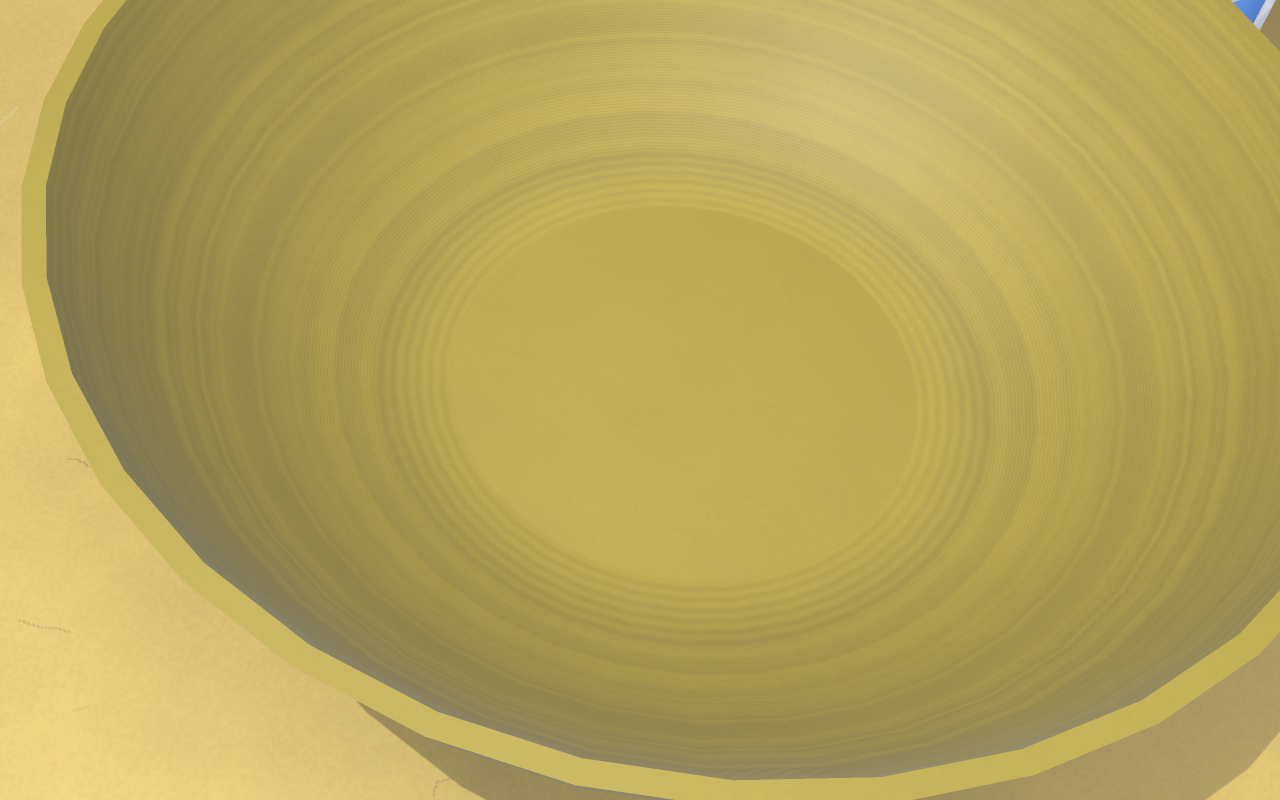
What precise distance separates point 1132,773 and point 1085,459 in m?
0.05

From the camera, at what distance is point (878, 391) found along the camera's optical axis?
0.25 metres

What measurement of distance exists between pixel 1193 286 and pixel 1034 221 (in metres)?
0.03

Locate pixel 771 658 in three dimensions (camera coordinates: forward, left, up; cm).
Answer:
(21.5, -1.9, -3.7)

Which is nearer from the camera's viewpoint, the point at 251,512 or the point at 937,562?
the point at 251,512

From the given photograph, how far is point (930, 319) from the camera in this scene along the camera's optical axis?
0.853 ft

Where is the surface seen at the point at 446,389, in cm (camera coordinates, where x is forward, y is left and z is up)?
(24.3, 3.2, 0.2)

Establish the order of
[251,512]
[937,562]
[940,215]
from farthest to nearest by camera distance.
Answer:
[940,215], [937,562], [251,512]

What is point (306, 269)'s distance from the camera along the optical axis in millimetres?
242

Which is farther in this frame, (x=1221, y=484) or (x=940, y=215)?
(x=940, y=215)

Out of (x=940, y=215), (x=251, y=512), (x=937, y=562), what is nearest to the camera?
(x=251, y=512)

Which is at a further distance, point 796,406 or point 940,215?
point 940,215

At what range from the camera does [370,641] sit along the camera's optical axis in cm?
18.8

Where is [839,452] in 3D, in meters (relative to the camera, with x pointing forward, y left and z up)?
(0.243, -0.032, -0.009)

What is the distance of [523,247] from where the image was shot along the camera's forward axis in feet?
0.86

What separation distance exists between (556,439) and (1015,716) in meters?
0.09

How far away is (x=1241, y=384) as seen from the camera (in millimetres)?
220

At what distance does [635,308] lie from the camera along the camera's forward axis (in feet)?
0.84

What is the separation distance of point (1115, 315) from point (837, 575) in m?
0.07

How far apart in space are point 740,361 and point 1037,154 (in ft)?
0.21

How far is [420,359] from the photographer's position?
245mm

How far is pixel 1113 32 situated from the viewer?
0.25m

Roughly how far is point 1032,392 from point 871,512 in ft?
0.12
